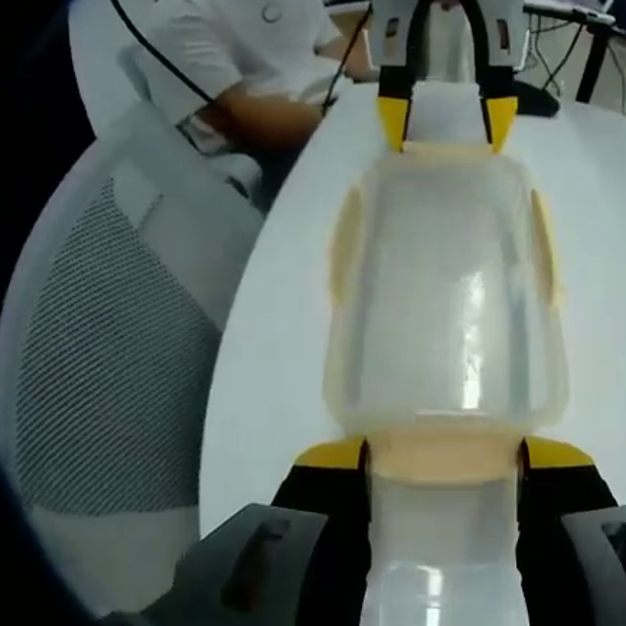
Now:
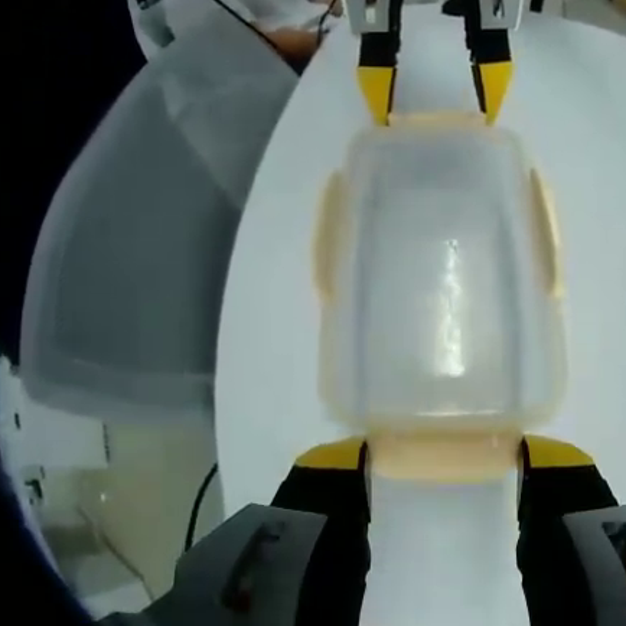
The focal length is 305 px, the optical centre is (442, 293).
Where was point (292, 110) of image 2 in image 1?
[240, 316]
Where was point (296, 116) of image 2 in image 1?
[245, 335]
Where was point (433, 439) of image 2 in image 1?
moved
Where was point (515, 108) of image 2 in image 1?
[595, 371]
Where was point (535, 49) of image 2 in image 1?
[616, 197]
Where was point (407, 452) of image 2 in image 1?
moved
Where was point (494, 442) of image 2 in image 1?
moved
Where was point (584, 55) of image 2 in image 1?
out of view
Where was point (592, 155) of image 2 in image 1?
out of view
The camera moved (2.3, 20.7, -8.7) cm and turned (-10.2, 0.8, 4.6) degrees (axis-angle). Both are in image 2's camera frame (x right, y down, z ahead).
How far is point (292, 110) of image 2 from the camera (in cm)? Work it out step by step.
Same point in image 1: (240, 316)
Lens distortion: too large to triangulate
Depth ≈ 27.3 cm
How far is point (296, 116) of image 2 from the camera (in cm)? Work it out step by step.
Same point in image 1: (245, 335)
Lens distortion: too large to triangulate
Depth ≈ 26.9 cm
